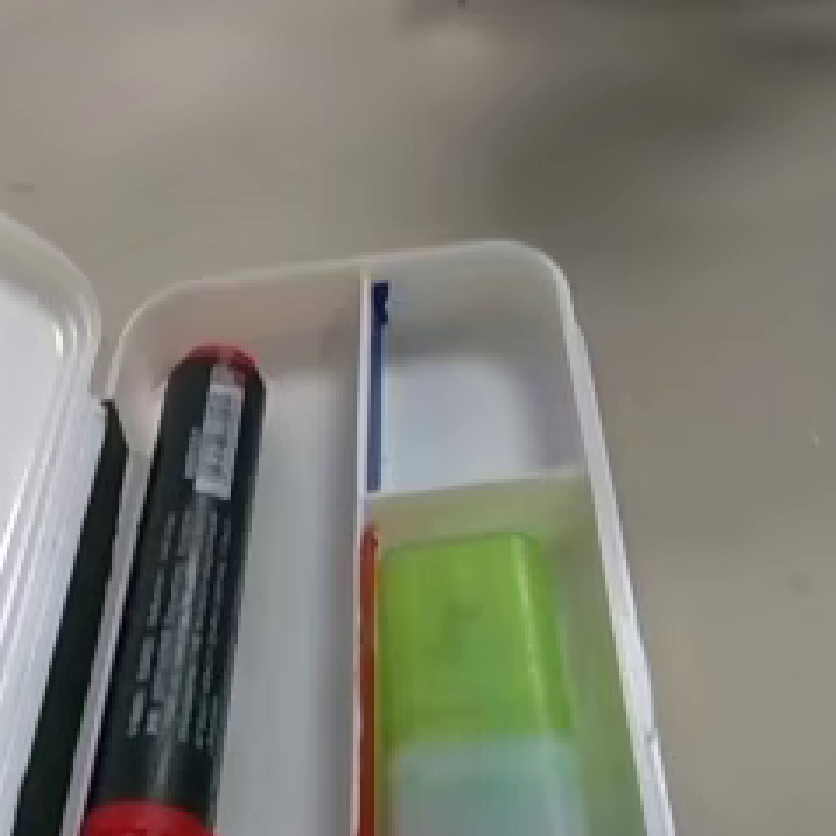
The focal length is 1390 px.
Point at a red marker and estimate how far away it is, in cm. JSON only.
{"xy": [145, 785], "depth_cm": 19.1}
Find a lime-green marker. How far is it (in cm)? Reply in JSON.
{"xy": [487, 785], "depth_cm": 18.8}
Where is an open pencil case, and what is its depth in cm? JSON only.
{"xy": [355, 306], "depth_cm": 27.6}
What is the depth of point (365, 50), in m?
0.368
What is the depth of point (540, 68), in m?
0.342
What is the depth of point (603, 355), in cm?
25.7
